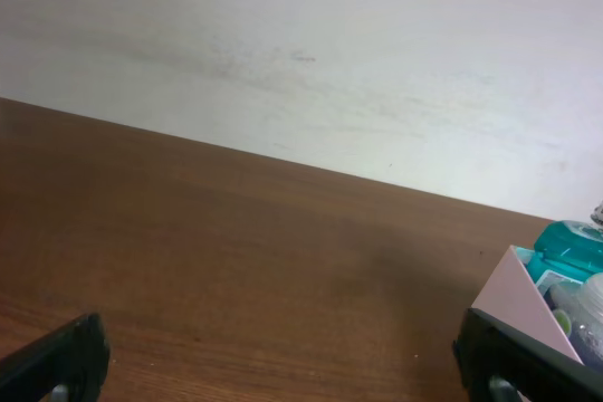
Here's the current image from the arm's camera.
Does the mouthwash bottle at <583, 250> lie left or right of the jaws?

Right

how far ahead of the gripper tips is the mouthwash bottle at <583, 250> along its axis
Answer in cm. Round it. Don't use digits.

Seventeen centimetres

